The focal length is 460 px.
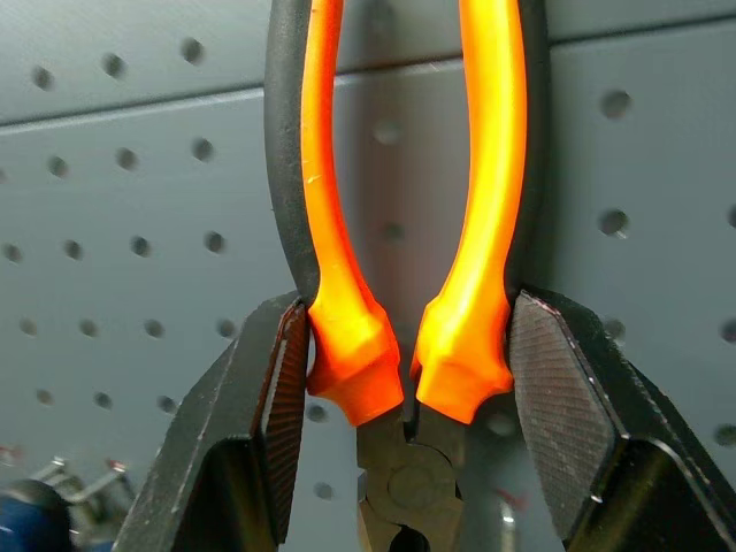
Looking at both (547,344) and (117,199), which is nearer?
(547,344)

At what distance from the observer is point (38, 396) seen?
146 mm

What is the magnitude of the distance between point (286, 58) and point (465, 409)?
0.243 feet

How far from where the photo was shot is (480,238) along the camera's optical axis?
0.08 meters

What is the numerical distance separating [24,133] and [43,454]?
105mm

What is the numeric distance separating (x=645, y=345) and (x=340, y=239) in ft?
0.25

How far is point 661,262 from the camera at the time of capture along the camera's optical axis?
97mm

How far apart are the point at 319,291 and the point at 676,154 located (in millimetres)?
80

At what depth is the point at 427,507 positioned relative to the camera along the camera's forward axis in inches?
3.66

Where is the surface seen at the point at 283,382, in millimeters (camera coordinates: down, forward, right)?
(18, 72, -12)

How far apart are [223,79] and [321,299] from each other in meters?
0.06

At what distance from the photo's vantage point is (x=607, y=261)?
9.9cm

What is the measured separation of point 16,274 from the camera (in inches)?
5.45

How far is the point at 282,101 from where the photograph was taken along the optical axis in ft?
0.26

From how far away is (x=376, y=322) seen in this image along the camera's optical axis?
3.39 inches

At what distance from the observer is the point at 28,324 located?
14.1cm

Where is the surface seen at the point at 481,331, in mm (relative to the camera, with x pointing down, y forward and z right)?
(11, 85, 23)

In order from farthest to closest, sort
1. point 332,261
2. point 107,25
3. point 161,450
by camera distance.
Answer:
point 107,25 > point 332,261 > point 161,450

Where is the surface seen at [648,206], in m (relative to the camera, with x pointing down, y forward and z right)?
(-0.014, 0.095, 0.063)

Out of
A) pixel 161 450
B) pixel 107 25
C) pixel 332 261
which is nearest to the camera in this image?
pixel 161 450

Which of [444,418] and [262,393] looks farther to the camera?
[444,418]

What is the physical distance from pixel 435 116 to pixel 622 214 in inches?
1.82

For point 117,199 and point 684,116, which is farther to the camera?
point 117,199
